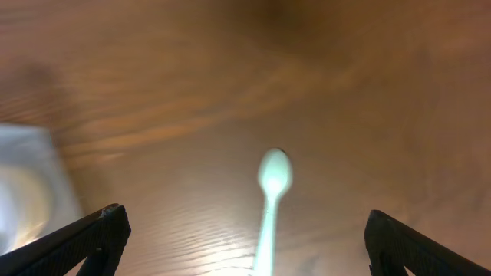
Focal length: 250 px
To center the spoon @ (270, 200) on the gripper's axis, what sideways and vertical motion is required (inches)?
1.2 right and 4.5 down
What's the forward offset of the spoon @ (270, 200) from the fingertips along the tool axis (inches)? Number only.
6.3
